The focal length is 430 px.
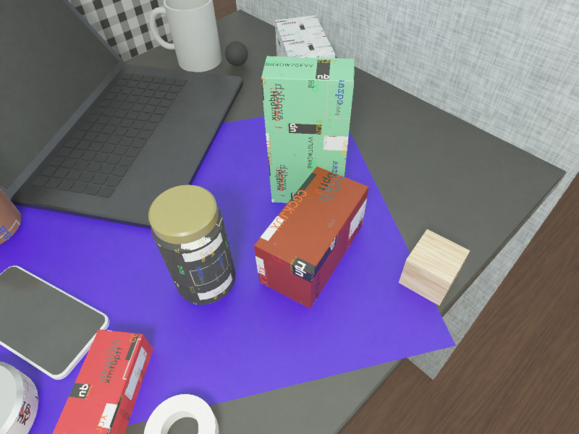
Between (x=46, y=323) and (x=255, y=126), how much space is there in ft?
1.230

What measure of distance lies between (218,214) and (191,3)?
0.494 metres

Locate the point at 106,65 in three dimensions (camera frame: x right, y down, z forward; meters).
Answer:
(-0.301, -0.249, 0.702)

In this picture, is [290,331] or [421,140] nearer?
[290,331]

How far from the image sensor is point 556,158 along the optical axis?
56.4 centimetres

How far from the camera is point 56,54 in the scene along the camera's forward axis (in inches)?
24.98

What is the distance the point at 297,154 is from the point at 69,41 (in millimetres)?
439

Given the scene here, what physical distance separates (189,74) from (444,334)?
21.94 inches

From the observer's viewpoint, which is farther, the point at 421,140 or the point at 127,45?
the point at 127,45

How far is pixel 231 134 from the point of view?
62.9 centimetres

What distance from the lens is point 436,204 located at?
0.534m

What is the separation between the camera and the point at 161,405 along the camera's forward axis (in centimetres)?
37.2

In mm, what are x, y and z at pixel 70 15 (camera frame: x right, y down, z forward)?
(-342, -315, 667)

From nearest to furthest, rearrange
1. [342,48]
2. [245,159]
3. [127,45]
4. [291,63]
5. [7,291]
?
[291,63] < [7,291] < [245,159] < [342,48] < [127,45]

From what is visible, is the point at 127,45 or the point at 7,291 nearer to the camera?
the point at 7,291

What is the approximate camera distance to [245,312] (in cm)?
44.7

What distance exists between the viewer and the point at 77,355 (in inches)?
16.30

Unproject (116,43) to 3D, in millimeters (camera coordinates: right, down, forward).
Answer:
(-360, -363, 892)

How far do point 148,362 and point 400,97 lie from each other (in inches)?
20.67

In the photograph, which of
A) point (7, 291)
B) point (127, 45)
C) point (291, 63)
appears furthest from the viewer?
point (127, 45)

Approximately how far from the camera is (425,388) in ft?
3.807

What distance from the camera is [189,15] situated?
2.172 feet

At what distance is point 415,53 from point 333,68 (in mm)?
283
